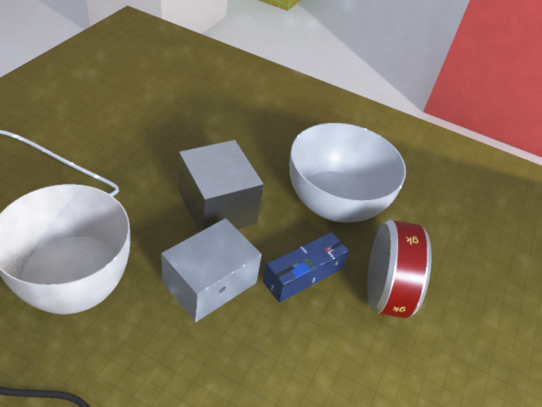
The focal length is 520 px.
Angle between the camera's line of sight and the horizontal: 46°
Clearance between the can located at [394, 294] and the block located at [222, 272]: 4.2 in
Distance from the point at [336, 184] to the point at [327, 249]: 4.9 in
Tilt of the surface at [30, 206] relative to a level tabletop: 87°
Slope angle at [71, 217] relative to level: 75°
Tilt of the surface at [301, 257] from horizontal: 0°
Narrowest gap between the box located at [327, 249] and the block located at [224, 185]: 2.5 in
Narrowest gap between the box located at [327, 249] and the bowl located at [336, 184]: 0.9 in
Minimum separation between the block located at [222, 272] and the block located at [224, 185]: 0.7 in
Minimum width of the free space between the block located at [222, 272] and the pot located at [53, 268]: 1.1 in
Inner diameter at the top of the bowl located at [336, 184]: 4.7 in
